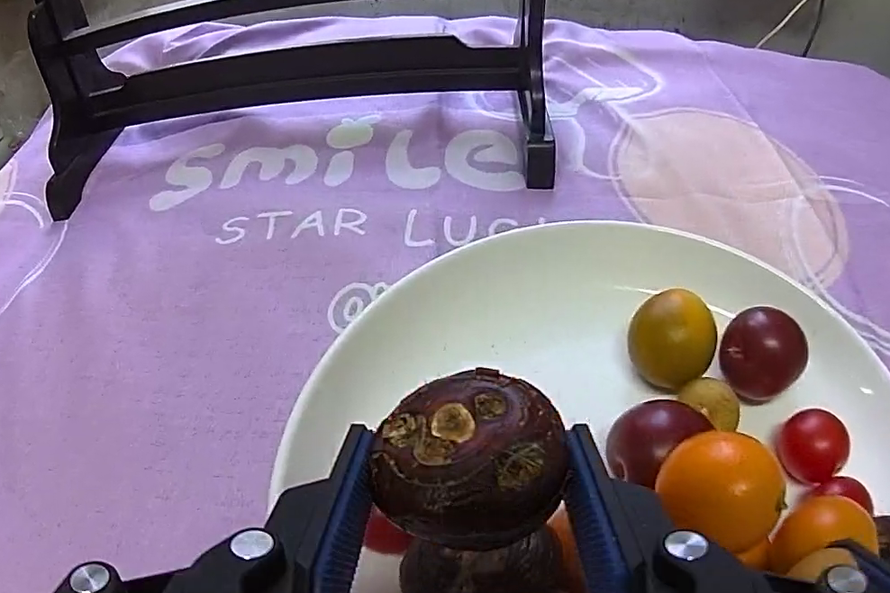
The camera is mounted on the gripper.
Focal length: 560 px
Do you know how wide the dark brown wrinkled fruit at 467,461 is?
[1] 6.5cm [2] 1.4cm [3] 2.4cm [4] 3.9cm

4

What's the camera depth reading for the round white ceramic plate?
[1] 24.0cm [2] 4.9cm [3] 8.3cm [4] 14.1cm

1

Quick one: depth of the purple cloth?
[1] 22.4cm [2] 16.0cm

1

